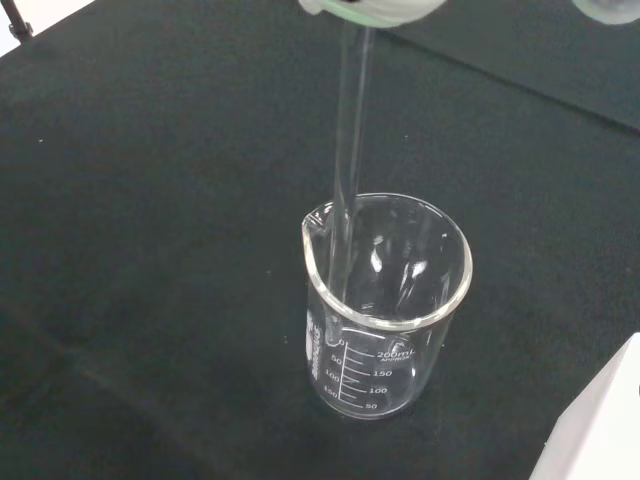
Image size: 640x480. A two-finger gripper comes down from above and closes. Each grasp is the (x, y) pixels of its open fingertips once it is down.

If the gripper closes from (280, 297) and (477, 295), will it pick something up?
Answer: Yes

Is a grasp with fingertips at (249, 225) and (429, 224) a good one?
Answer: No

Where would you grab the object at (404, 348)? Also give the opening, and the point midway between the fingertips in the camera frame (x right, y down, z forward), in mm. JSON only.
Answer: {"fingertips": [[276, 272], [478, 314]], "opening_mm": 90, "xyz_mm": [23, 23, 269]}

